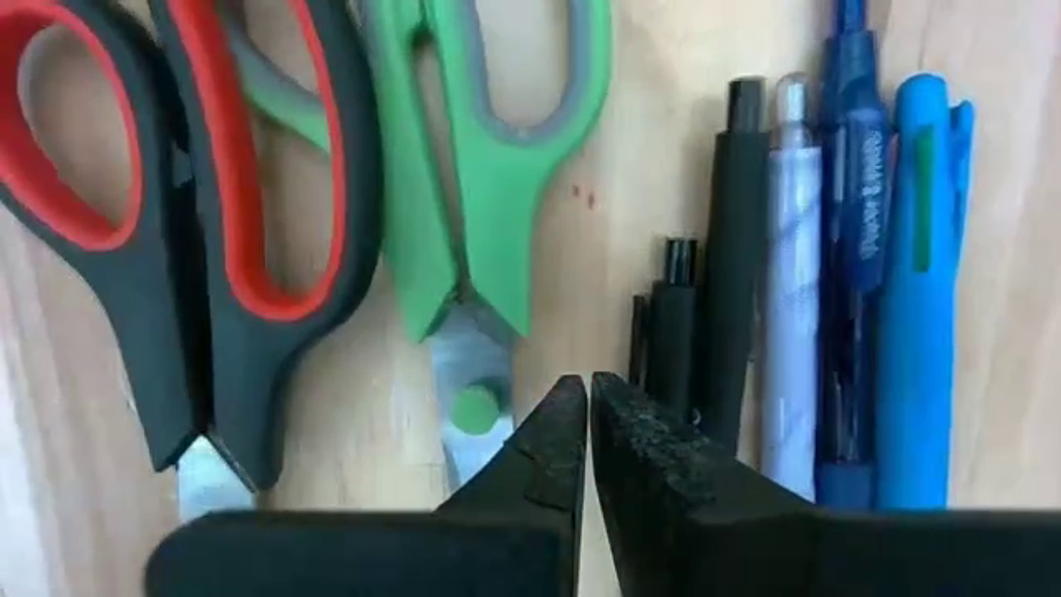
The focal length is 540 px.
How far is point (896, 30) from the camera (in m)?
0.108
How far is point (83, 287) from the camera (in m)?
0.110
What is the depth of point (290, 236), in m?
0.110
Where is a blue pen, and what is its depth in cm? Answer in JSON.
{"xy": [915, 357], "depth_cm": 10.8}
